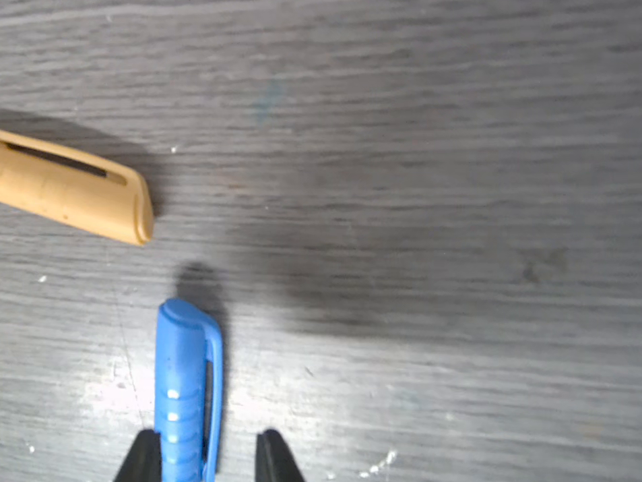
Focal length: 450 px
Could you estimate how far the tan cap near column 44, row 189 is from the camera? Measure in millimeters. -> 97mm from the camera.
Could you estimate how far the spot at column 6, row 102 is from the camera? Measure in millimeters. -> 102mm from the camera.
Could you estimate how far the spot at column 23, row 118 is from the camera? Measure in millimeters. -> 103mm from the camera.
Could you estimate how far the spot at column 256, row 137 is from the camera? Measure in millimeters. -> 104mm from the camera.
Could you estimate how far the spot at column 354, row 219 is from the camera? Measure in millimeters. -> 110mm from the camera.
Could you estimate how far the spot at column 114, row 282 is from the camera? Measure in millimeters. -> 116mm from the camera.
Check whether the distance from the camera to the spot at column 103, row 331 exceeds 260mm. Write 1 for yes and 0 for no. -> 0
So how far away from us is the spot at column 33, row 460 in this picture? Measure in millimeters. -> Maybe 137mm.
